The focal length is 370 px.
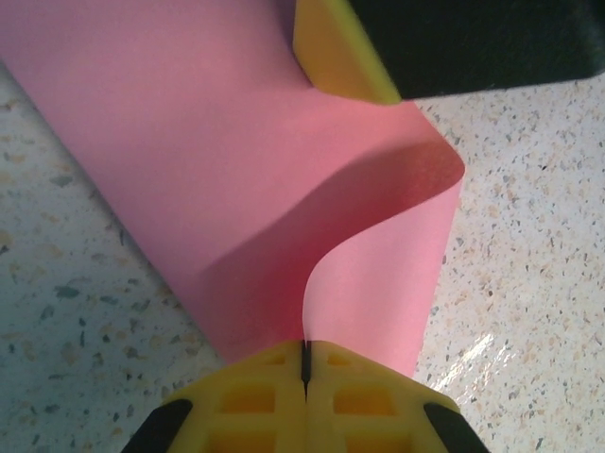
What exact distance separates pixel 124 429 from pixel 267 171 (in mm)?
77

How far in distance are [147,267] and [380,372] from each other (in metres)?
0.06

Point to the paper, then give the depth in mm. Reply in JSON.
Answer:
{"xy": [217, 160], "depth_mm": 98}

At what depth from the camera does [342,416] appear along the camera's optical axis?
0.06m

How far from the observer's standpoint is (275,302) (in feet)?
0.34

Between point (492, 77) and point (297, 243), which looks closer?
point (492, 77)

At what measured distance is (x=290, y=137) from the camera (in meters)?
0.11

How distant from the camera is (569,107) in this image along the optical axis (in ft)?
0.51

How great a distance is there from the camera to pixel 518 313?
0.480 feet

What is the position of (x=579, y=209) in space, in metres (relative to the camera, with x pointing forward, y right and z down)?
(0.159, 0.121, -0.007)

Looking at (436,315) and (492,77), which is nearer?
(492,77)

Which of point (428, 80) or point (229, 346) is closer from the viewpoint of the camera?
point (428, 80)

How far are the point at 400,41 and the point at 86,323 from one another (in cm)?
9.4

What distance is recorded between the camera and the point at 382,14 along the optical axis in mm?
68

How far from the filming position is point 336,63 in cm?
8.6

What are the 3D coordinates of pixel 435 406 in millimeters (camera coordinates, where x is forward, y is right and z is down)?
(60, 22, 30)

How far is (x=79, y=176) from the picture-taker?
0.09 meters

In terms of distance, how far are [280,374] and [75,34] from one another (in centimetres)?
8.9
